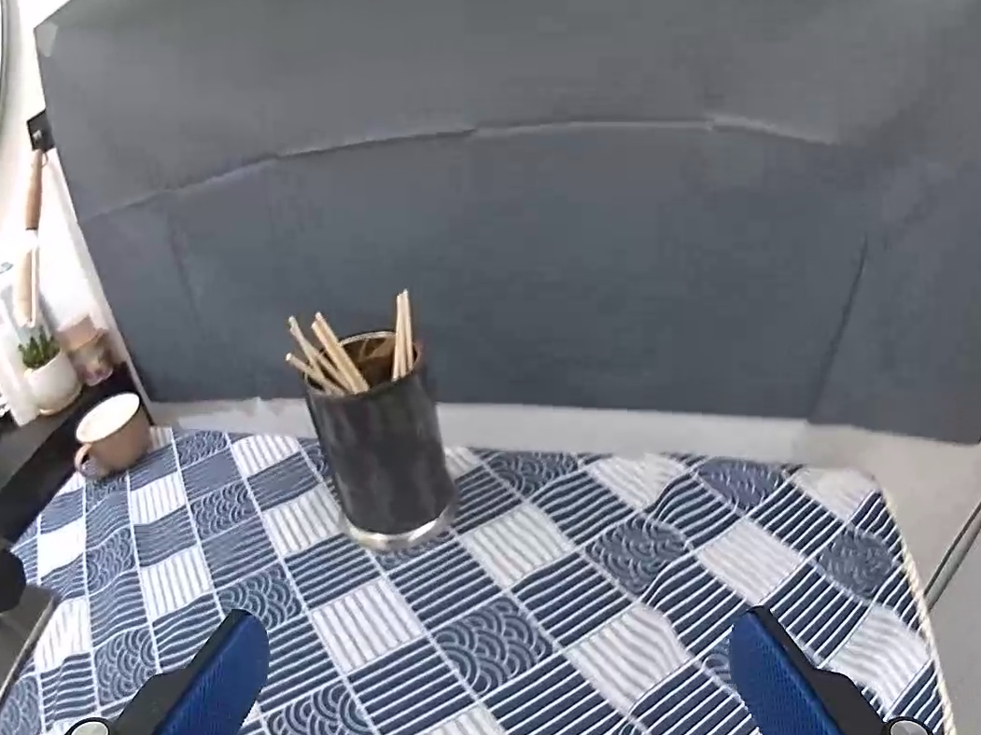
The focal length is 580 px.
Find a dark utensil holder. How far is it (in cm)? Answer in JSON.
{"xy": [381, 436], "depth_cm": 44.1}
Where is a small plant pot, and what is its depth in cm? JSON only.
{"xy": [54, 386], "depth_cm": 65.1}
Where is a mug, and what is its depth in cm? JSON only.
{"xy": [111, 433], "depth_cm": 60.1}
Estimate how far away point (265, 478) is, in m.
0.604
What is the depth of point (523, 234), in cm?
51.3
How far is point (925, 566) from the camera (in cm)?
64.3
